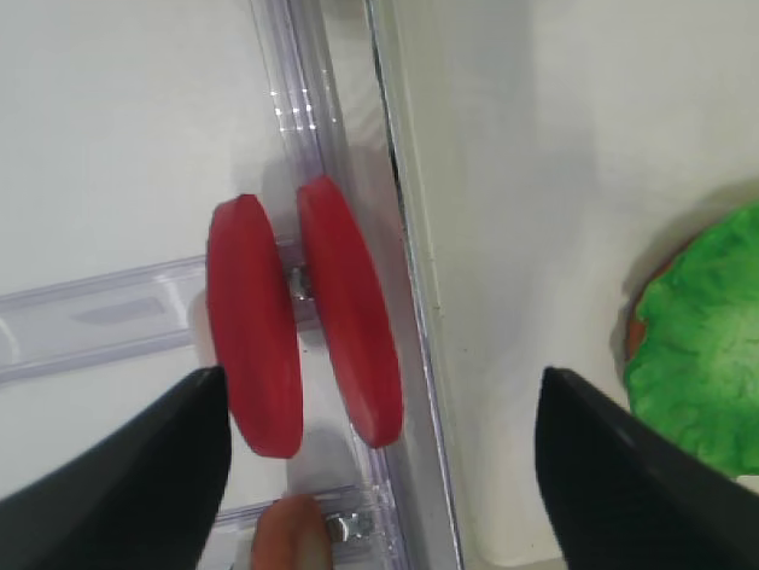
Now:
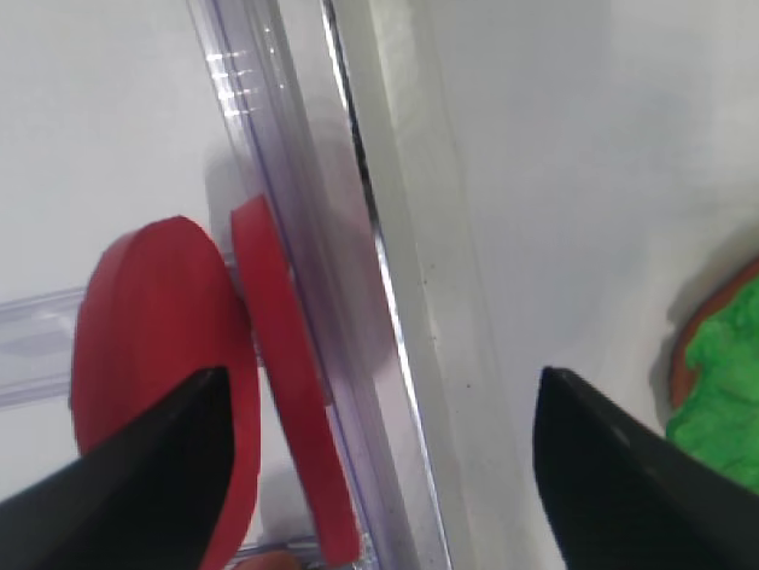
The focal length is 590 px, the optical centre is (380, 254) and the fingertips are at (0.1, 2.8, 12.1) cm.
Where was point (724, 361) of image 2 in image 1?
[665, 316]
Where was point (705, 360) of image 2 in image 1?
[650, 315]
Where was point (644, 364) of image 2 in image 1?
[605, 332]
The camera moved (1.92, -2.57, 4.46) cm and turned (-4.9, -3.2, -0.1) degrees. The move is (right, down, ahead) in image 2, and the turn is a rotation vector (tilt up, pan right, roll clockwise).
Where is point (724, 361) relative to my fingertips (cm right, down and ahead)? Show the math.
In image 1: (665, 316)
Lens distortion: small
With the camera's turn undone = (665, 316) rotated by (4.9, 3.2, 0.1) degrees = (705, 267)
Shift in y = 267 − 361 = -94 px
Pixels from centre = 267 − 254 = 13 px
Depth = (focal length × move down − pixels from centre × move ahead) / shift = (590 × (-2.57) − 13 × 4.46) / (-94) = (-1516.3 − 57.98) / (-94) = -1574.28 / (-94) = 16.7 cm
Right of the camera = (x − centre x) × depth / focal length = (724 − 380) × 16.7 / 590 = 9.7 cm
Down from the camera = (y − centre y) × depth / focal length = (361 − 254) × 16.7 / 590 = 3.0 cm
From the fingertips = (right, down, depth) − fingertips = (9.7, 3.0, 16.7) − (0.1, 2.8, 12.1) = (9.6, 0.2, 4.6) cm
Would the fingertips close on that exact spot? no
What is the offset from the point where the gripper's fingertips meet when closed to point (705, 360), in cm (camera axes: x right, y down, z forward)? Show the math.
In image 1: (650, 315)
Lens distortion: small
With the camera's turn undone = (650, 315) rotated by (4.9, 3.2, 0.1) degrees = (689, 266)
Shift in y = 266 − 360 = -94 px
Pixels from centre = 266 − 254 = 12 px
Depth = (focal length × move down − pixels from centre × move ahead) / shift = (590 × (-2.57) − 12 × 4.46) / (-94) = (-1516.3 − 53.52) / (-94) = -1569.82 / (-94) = 16.7 cm
Right of the camera = (x − centre x) × depth / focal length = (705 − 380) × 16.7 / 590 = 9.2 cm
Down from the camera = (y − centre y) × depth / focal length = (360 − 254) × 16.7 / 590 = 3.0 cm
From the fingertips = (right, down, depth) − fingertips = (9.2, 3.0, 16.7) − (0.1, 2.8, 12.1) = (9.1, 0.2, 4.6) cm
Would the fingertips close on that exact spot? no
